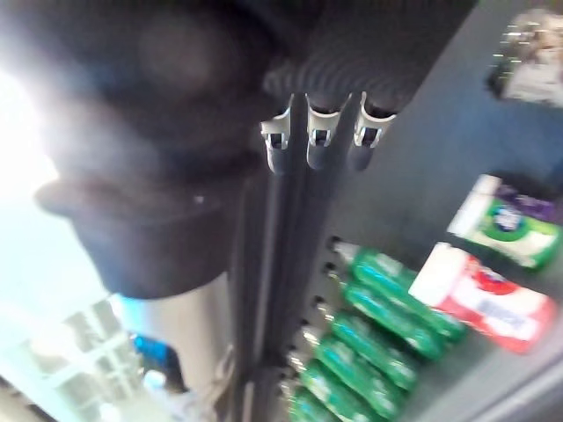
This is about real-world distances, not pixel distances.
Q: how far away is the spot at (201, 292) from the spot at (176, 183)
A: Roughly 4.7 centimeters
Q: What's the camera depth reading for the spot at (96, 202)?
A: Roughly 6.9 centimeters
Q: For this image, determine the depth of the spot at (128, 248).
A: Roughly 7.9 centimeters
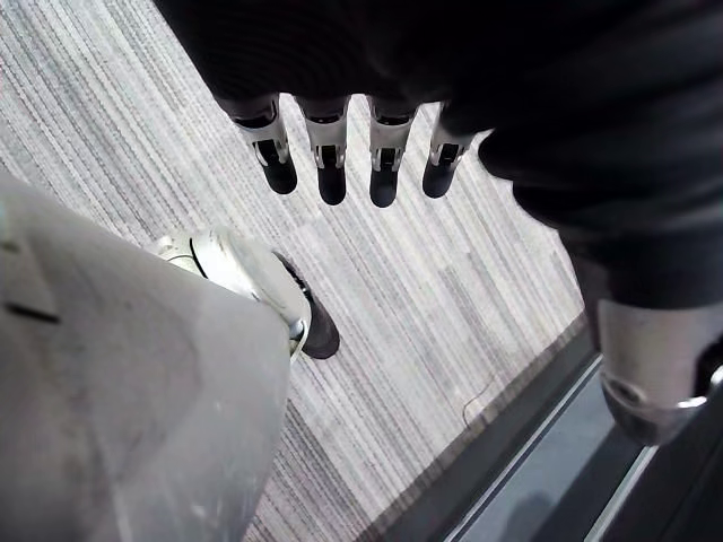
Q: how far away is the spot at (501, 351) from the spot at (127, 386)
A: Roughly 67.0 centimeters
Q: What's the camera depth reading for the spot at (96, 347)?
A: Roughly 6.2 centimeters
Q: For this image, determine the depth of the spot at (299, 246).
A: Roughly 52.5 centimeters
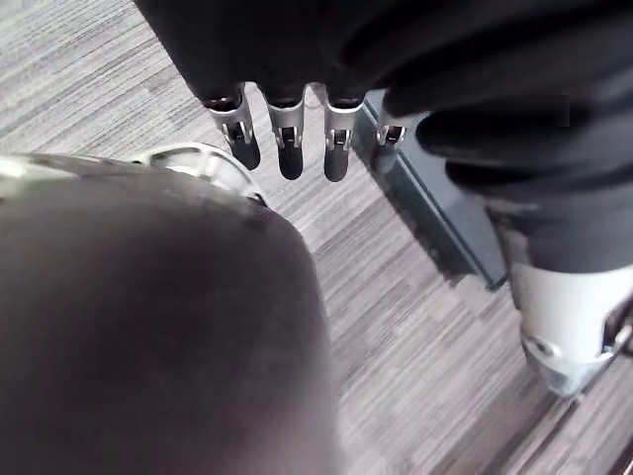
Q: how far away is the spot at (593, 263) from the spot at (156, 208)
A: Roughly 16.3 centimeters
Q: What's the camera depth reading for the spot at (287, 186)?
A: Roughly 58.3 centimeters
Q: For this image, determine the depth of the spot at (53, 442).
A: Roughly 7.1 centimeters
